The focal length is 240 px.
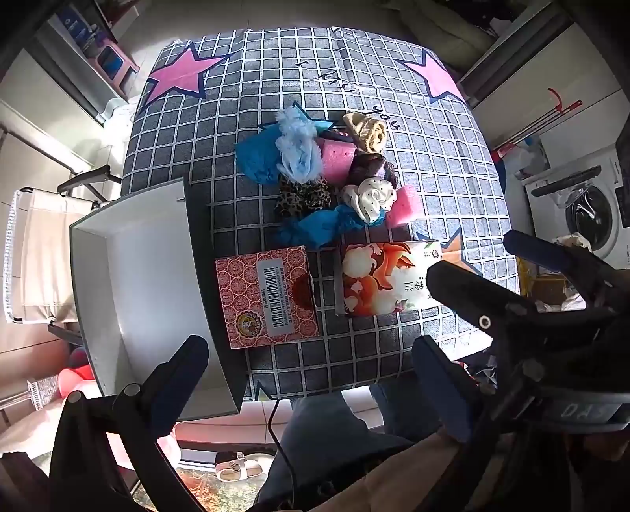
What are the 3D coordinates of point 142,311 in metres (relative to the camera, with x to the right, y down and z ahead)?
(-0.227, 0.058, 0.269)

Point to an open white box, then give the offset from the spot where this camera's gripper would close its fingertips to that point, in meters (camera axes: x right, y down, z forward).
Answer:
(134,275), offset (-0.240, -0.025, 0.140)

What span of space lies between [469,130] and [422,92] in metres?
0.137

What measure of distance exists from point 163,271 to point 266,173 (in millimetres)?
189

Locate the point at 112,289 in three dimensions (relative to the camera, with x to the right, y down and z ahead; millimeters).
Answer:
(-286, 30, 267)

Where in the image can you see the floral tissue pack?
[378, 279]

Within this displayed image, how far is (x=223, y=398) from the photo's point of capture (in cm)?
25.0

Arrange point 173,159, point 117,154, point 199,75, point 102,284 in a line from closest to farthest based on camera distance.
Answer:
1. point 102,284
2. point 173,159
3. point 199,75
4. point 117,154

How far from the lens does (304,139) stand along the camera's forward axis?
0.260m

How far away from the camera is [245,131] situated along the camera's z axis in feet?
1.074

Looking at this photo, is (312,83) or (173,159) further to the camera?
(312,83)

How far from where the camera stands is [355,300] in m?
0.271

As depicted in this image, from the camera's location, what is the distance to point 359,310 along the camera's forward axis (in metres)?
0.271

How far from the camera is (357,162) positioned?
29.7 centimetres

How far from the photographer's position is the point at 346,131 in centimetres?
33.0

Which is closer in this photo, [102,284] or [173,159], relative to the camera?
[102,284]

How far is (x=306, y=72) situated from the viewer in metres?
0.370

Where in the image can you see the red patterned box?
[268, 295]

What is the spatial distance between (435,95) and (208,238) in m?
0.569

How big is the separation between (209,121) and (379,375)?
1.600ft
